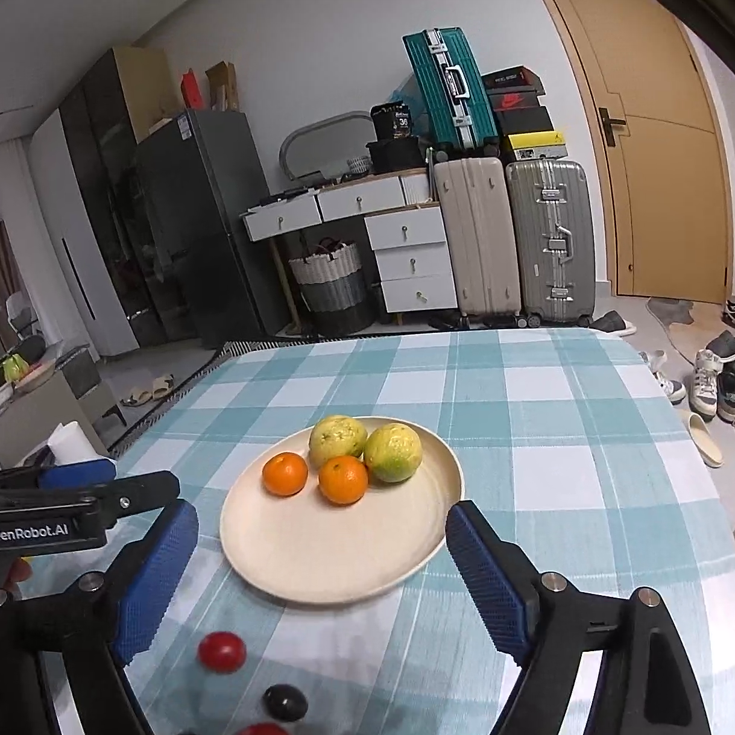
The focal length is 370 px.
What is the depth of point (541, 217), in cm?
113.7
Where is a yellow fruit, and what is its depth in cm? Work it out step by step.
Pixel: (336, 436)
Opposite edges: (309, 446), (366, 430)
Size in the image = √((366 - 309)² + (446 - 430)²) = 59 px
Real size ≈ 5.3 cm
Distance = focal length × real size / size in the image = 370 × 5.3 / 59 = 33.2 cm
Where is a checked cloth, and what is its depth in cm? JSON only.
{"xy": [577, 457], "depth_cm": 26.6}
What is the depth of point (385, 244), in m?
1.527
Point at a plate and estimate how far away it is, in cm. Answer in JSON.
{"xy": [299, 547], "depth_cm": 27.8}
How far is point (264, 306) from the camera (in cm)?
202.5
